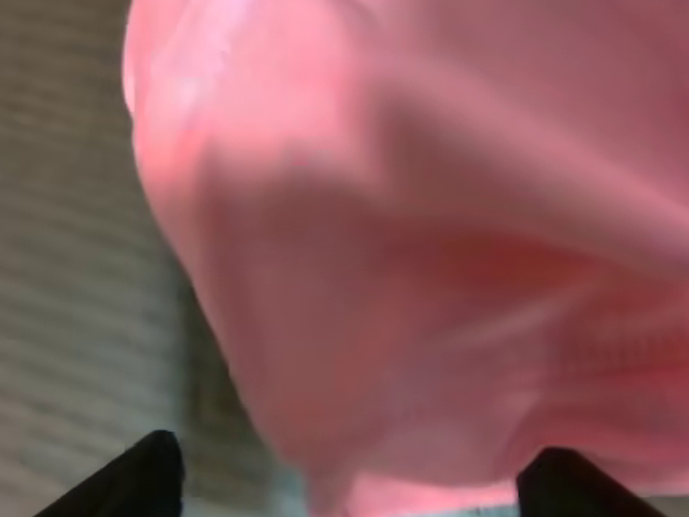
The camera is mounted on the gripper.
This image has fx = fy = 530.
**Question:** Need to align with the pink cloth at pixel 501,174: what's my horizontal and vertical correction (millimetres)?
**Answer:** Right: 28 millimeters, up: 47 millimeters

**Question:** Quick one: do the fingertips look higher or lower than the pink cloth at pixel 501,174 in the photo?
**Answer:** Lower

